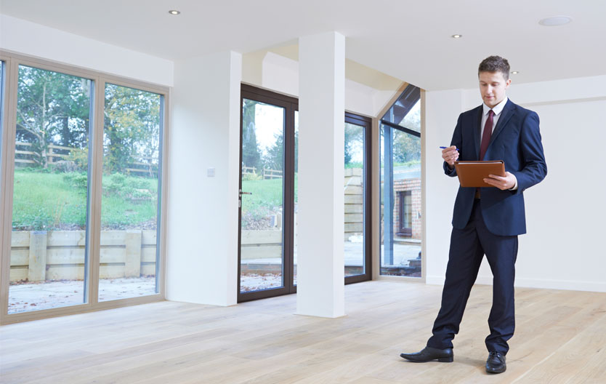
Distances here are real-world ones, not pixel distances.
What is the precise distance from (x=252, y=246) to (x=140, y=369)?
8.63 feet

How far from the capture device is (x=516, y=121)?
8.72ft

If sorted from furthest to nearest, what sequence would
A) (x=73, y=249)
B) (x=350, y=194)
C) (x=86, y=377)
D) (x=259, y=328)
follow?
(x=350, y=194) → (x=73, y=249) → (x=259, y=328) → (x=86, y=377)

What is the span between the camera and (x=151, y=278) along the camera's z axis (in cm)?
518

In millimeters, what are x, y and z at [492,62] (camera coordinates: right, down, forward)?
(891, -607, 2582)

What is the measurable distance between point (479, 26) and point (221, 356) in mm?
3203

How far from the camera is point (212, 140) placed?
5047 mm

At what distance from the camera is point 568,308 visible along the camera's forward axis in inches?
187

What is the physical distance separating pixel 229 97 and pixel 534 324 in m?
3.12

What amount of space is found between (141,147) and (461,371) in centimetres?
358

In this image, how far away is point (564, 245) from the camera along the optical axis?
616 cm

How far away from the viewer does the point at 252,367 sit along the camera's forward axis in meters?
2.77

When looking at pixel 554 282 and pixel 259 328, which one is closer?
pixel 259 328

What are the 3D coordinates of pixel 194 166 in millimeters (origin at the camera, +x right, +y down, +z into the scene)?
(-1019, -242, 5148)

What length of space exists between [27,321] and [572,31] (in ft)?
16.0

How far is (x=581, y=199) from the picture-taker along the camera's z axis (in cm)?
610

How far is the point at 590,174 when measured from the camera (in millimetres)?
6074

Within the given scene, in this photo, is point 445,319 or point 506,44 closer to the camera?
point 445,319

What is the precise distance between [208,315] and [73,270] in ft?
3.92

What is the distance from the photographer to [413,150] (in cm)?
694

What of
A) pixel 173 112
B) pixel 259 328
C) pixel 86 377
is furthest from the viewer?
pixel 173 112

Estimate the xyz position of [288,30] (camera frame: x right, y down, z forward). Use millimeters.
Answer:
(-115, -1302, 4438)

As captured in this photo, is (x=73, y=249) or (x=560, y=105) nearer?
(x=73, y=249)
